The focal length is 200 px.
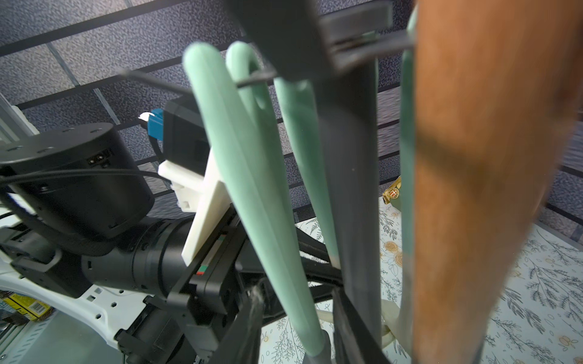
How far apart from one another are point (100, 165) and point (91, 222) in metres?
0.035

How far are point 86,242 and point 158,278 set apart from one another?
0.161 ft

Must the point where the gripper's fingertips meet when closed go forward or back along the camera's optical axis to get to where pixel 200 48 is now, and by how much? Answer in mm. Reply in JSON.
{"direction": "back", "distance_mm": 42}

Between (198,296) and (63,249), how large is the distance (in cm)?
13.1

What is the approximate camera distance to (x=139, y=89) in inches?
17.00

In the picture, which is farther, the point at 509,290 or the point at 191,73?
the point at 509,290

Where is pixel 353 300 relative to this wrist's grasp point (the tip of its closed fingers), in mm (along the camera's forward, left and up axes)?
(6, -29, -3)

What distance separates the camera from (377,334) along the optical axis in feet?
0.364

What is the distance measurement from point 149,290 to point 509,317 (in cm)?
49.2

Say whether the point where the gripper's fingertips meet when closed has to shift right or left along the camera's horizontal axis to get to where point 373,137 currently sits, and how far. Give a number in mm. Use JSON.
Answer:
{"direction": "right", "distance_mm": 25}

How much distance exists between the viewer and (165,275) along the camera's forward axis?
0.143m

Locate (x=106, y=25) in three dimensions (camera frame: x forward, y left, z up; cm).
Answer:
(37.9, 35.0, 27.5)

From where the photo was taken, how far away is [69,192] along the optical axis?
0.117 m

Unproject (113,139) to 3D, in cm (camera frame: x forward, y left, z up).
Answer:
(12.9, 11.5, 2.6)

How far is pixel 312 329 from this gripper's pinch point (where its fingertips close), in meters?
0.013

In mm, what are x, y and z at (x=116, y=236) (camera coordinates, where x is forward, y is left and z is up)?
(142, 124, -35)

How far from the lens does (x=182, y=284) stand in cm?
11.3

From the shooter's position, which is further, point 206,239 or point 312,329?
point 206,239

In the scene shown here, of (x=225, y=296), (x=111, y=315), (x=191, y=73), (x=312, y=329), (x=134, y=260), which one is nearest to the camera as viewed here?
(x=191, y=73)

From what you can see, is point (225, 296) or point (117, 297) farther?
point (117, 297)

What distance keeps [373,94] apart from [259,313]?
0.087m

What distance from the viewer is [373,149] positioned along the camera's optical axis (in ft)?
0.222

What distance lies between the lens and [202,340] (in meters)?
0.121

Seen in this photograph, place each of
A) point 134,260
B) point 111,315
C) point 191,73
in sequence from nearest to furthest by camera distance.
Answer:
1. point 191,73
2. point 134,260
3. point 111,315

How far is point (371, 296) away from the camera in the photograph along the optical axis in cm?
9.8

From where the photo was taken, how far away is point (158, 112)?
0.103 meters

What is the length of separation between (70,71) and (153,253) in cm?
49.3
